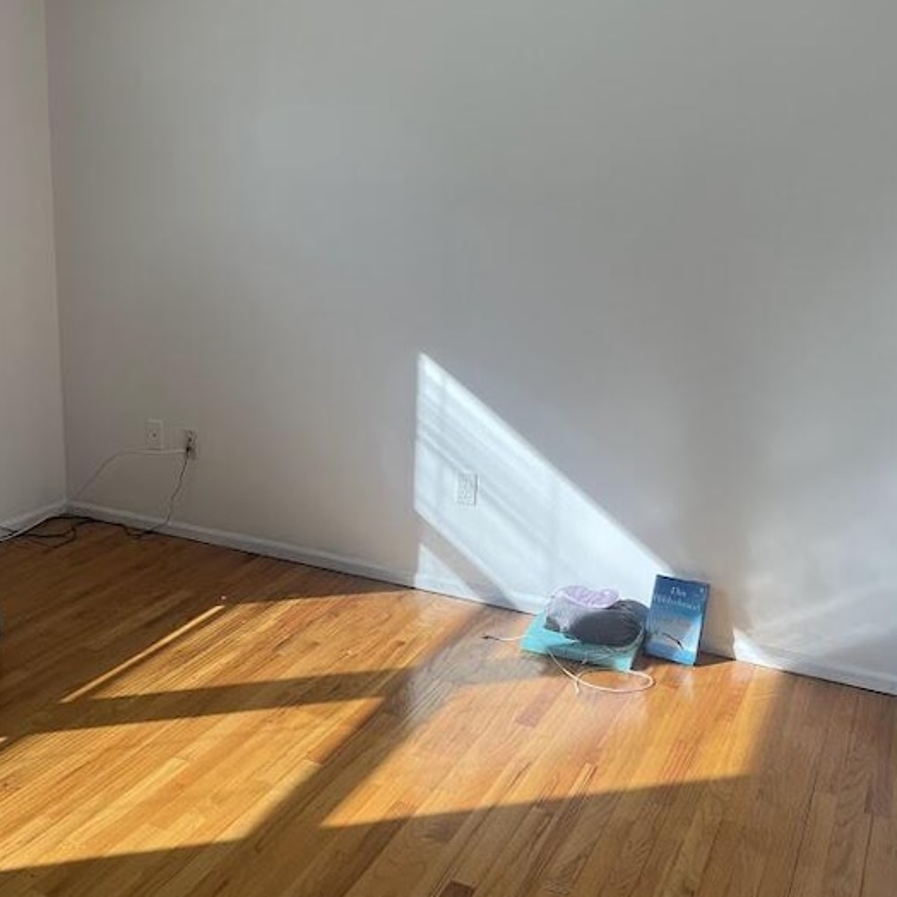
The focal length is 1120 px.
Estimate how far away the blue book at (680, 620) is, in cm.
343.6
